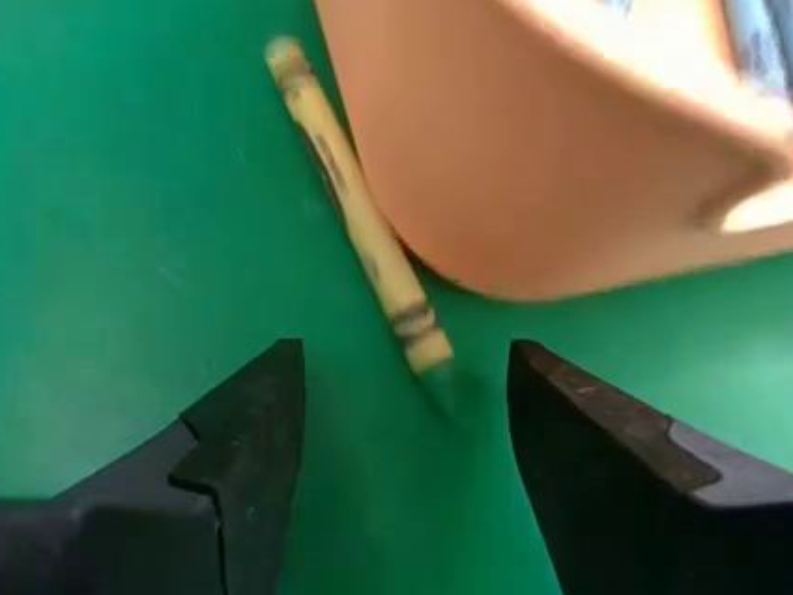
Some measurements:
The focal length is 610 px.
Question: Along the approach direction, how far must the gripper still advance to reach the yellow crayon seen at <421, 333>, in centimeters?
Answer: 0.8

